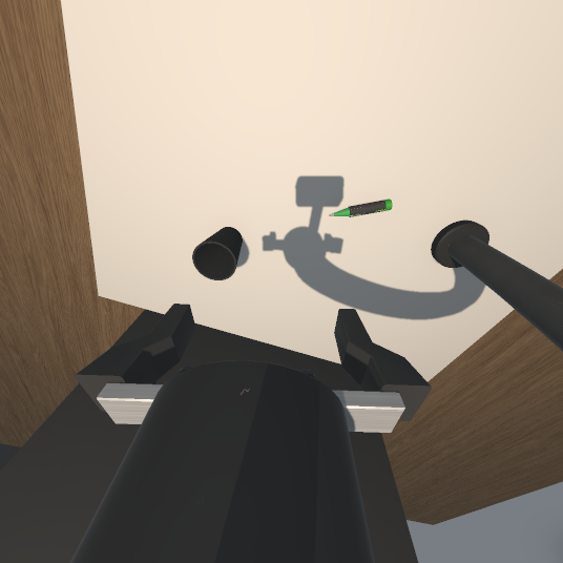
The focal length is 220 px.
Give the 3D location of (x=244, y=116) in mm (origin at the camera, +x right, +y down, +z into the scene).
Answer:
(-58, -253, 338)

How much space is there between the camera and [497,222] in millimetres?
401

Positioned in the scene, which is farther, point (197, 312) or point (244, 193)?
point (197, 312)

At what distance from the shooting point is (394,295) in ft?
1.64

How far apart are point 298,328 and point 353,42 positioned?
0.52m

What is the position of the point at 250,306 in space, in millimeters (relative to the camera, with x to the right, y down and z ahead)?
(-77, 58, 540)

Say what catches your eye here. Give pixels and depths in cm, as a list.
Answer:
- cup (217, 255): 43.0 cm
- marker (365, 209): 38.5 cm

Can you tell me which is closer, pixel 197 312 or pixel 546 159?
pixel 546 159

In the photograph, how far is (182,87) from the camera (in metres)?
0.32

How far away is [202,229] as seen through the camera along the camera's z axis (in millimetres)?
441

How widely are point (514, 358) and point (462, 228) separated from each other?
6.791ft

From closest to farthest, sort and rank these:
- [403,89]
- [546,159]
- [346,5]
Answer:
[346,5] → [403,89] → [546,159]

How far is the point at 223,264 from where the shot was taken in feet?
1.37

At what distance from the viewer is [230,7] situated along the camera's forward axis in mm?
278

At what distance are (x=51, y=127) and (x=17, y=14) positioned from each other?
1.212 feet

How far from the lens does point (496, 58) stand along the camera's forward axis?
0.946 feet

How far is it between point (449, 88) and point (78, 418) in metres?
0.98

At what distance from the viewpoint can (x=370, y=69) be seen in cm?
30.2
